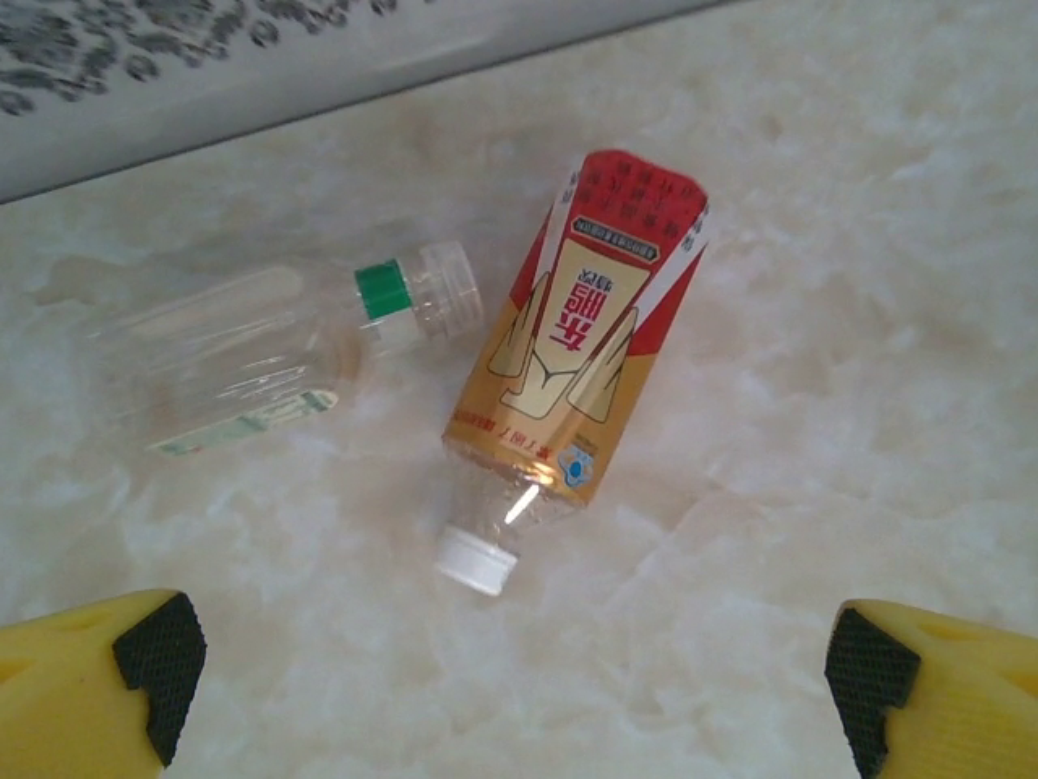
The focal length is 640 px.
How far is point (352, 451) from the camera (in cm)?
29.3
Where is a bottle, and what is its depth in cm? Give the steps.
Pixel: (545, 404)
Edges: (465, 582), (653, 165)
Apparent span = √((653 − 465)² + (582 − 165)²) = 457 px
True span ≈ 18.0 cm
Depth = focal length × true span ÷ apparent span = 640 × 18.0 ÷ 457 = 25.2 cm
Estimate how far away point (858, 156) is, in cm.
33.4
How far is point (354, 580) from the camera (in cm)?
27.8
